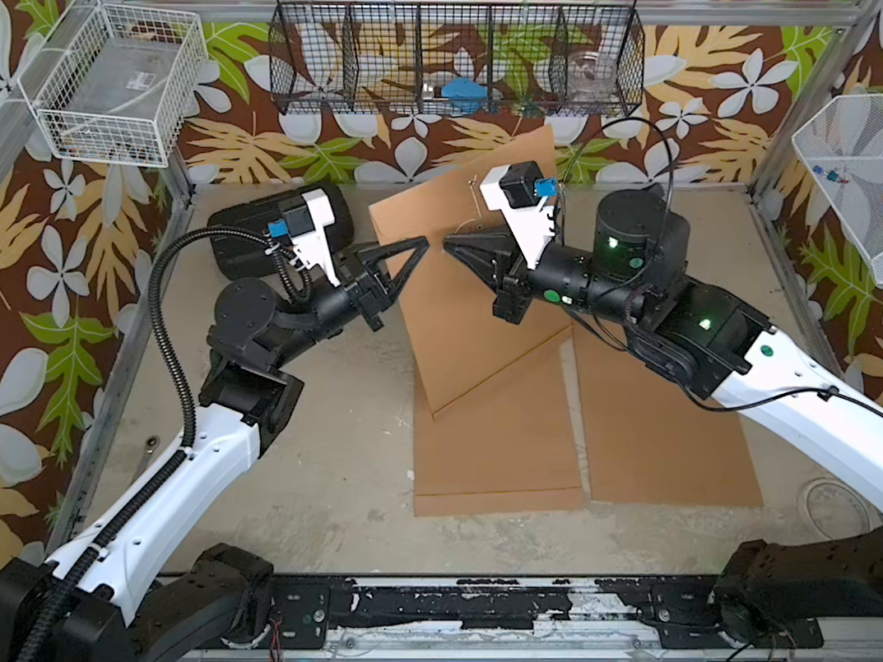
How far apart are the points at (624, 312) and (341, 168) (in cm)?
84.0
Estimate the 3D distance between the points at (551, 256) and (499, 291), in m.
0.062
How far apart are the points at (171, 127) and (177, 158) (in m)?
0.387
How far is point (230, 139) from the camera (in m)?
1.181
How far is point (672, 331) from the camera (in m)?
0.477
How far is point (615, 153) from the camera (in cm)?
120.1
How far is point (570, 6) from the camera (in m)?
0.928
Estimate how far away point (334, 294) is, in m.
0.612
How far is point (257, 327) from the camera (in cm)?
53.1
